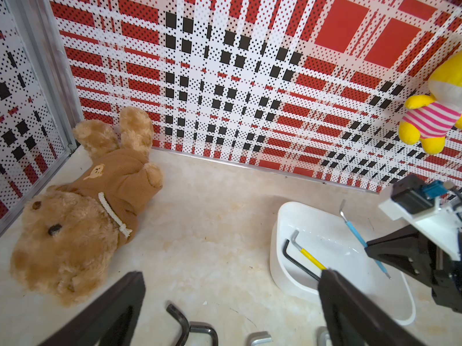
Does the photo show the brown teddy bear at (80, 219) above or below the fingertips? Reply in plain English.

The brown teddy bear at (80, 219) appears above the fingertips in the photo.

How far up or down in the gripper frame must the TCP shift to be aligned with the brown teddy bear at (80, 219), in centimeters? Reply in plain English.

It's 7.9 centimeters down.

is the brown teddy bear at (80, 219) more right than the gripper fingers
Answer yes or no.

No.

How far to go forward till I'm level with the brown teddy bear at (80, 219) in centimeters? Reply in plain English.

It's 13.7 centimeters.

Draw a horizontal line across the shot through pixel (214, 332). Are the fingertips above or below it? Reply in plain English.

In the shot, the fingertips are above pixel (214, 332).

